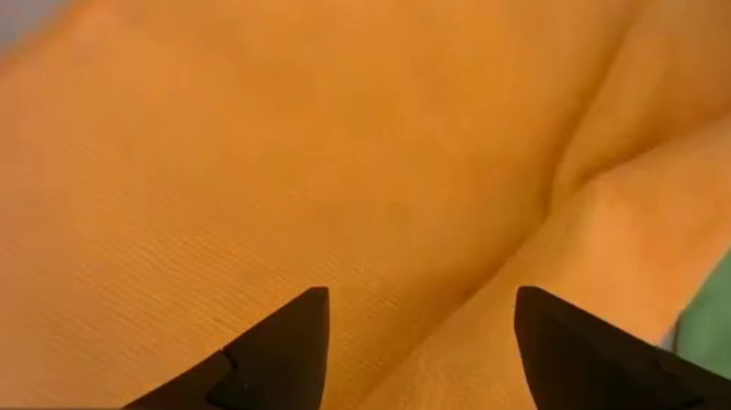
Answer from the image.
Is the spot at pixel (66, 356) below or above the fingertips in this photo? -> Below
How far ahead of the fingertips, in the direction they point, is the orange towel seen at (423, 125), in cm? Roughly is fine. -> 9 centimeters
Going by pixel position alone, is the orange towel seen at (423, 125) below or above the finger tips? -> Above
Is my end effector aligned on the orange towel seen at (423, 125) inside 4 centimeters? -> Yes
